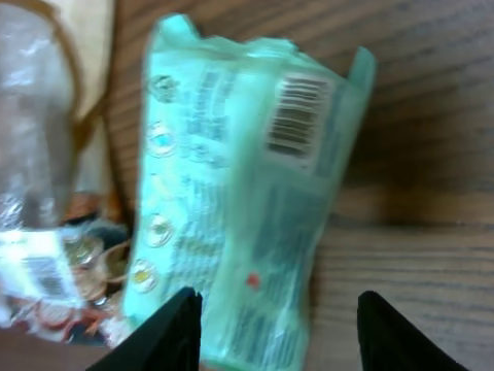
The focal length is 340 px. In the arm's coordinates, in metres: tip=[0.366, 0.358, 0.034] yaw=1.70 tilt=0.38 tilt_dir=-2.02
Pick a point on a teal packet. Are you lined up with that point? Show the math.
Teal packet: pixel (253, 113)
Going straight down, the gripper lands at: (304, 278)
Error right in the picture: about -0.016 m
Error up in the picture: about 0.054 m
Picture right, in the arm's axes = (cos(yaw), sin(yaw)) = (cos(1.70), sin(1.70)) = (-0.129, 0.992)
Picture up, in the arm's axes = (-sin(yaw), cos(yaw)) = (-0.992, -0.129)
Move = error right * picture right + error up * picture up = -0.016 * (-0.129, 0.992) + 0.054 * (-0.992, -0.129) = (-0.052, -0.023) m
Goal = tip + move = (0.366, 0.358) + (-0.052, -0.023) = (0.314, 0.335) m
Length of the move = sqrt((-0.052)^2 + (-0.023)^2) = 0.057 m
Lined up (within 0.02 m)? 0.057 >= 0.02, so no
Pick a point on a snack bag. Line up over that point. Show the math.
Snack bag: pixel (36, 274)
Going straight down, the gripper lands at: (304, 278)
Error right in the picture: about -0.115 m
Error up in the picture: about -0.013 m
Picture right, in the arm's axes = (cos(yaw), sin(yaw)) = (cos(1.70), sin(1.70)) = (-0.129, 0.992)
Picture up, in the arm's axes = (-sin(yaw), cos(yaw)) = (-0.992, -0.129)
Move = error right * picture right + error up * picture up = -0.115 * (-0.129, 0.992) + (-0.013) * (-0.992, -0.129) = (0.028, -0.112) m
Goal = tip + move = (0.366, 0.358) + (0.028, -0.112) = (0.394, 0.246) m
Length of the move = sqrt(0.028^2 + (-0.112)^2) = 0.115 m
Lined up to begin with (within 0.02 m)? 0.115 >= 0.02, so no
